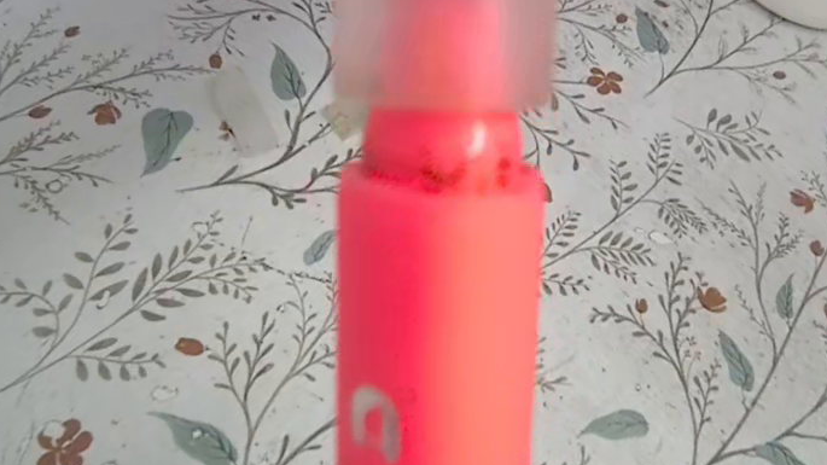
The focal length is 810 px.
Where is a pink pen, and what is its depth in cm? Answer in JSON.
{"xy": [443, 216], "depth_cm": 5.3}
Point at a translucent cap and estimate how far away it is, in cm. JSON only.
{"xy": [427, 35], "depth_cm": 5.1}
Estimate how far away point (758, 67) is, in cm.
43.0
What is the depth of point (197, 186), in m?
0.317
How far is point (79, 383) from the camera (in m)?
0.265
